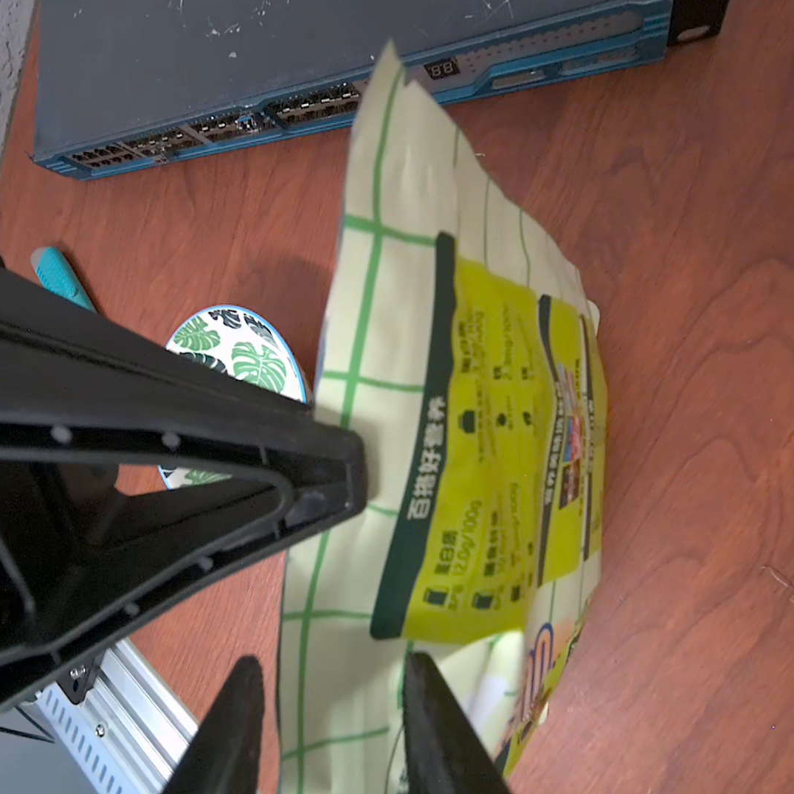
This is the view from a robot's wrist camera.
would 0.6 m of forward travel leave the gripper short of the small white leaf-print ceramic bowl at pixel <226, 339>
No
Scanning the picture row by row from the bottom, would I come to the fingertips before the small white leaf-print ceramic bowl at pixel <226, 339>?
Yes
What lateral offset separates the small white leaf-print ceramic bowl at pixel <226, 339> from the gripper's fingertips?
Left: 0.074 m
